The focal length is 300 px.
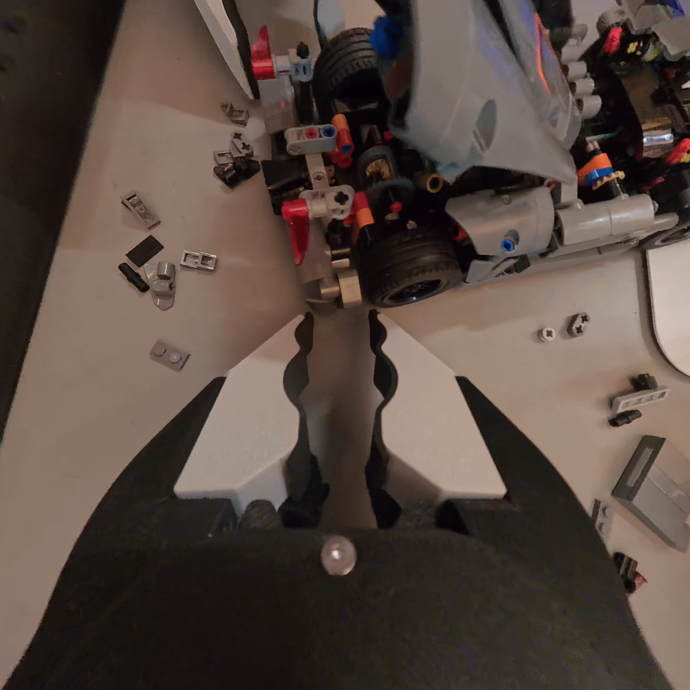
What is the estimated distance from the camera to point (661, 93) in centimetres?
14.4

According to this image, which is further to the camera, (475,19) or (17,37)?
(17,37)

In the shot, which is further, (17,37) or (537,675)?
(17,37)

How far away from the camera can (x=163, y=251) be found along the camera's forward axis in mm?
155

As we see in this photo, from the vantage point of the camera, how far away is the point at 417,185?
4.97 inches

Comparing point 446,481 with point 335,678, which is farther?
point 446,481

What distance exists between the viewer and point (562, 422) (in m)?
0.17

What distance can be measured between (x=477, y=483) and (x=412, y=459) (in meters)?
0.01

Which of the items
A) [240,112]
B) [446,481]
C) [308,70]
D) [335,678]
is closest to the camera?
[335,678]

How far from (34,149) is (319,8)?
14.7cm

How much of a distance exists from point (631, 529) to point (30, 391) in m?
0.30

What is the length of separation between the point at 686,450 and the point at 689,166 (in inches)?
5.77

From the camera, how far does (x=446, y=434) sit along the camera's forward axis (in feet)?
0.25

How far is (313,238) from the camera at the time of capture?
11.8cm

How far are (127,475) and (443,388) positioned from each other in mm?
81

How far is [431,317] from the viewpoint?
0.548 feet

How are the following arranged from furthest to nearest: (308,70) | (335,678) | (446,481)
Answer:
(308,70), (446,481), (335,678)

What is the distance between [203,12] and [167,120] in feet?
0.17

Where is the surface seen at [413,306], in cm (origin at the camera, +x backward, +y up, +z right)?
(-16.7, 2.1, 3.8)

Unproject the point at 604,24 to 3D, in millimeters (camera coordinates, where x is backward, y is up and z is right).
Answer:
(-152, 159, 129)

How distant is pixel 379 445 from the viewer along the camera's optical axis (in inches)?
2.87

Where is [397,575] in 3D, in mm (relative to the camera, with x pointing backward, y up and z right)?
(-47, -36, 8)

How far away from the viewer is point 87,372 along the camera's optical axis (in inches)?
5.55
